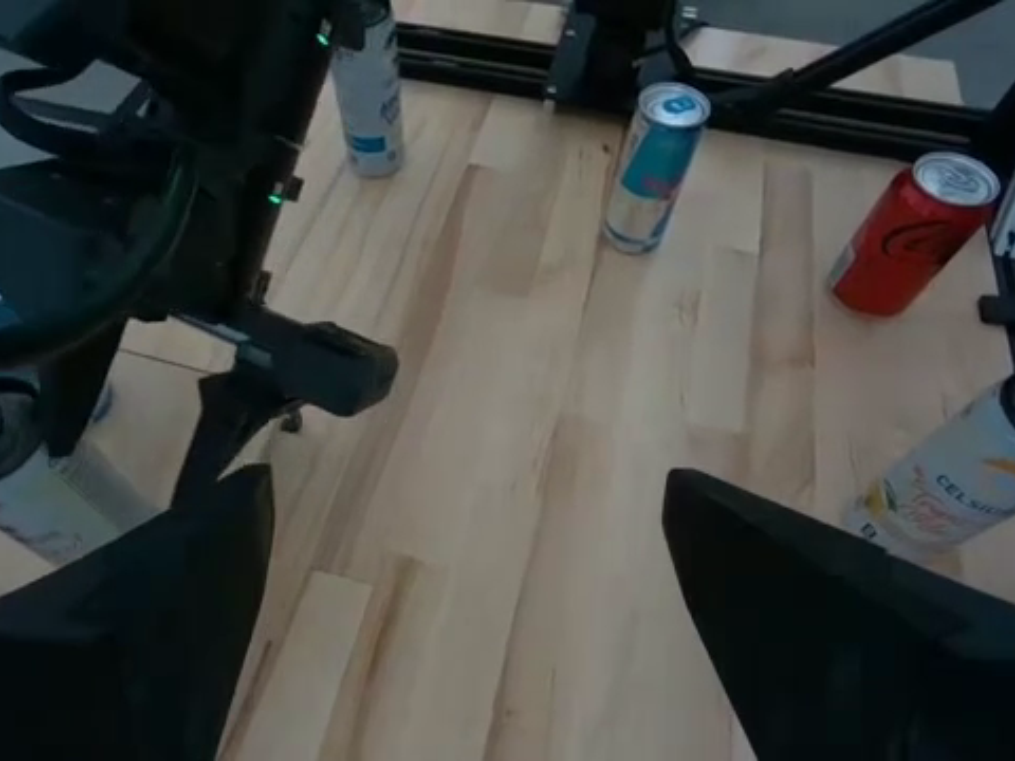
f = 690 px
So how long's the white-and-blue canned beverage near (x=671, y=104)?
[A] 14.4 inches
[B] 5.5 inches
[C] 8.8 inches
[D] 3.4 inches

[B] 5.5 inches

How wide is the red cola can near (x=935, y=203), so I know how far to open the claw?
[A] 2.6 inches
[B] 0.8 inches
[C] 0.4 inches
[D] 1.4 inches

[A] 2.6 inches

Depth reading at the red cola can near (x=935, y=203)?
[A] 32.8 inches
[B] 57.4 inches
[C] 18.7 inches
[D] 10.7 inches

[C] 18.7 inches

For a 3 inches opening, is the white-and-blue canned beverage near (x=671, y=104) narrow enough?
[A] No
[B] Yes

[B] Yes

